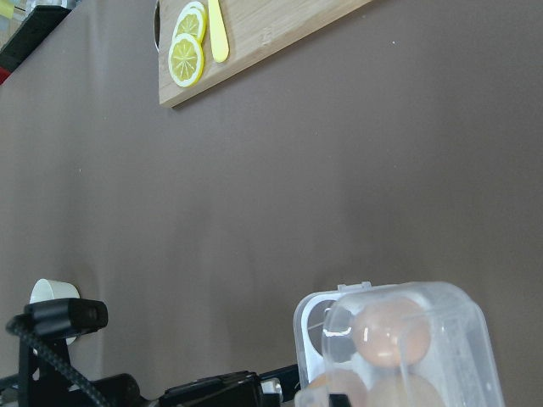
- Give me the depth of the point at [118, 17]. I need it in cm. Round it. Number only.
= 63
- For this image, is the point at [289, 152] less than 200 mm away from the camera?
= no
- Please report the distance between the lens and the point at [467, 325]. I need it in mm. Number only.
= 222
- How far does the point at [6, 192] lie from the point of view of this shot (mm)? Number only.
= 985
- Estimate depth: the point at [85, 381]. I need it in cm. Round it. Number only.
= 23
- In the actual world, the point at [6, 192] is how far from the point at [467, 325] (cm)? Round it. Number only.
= 110
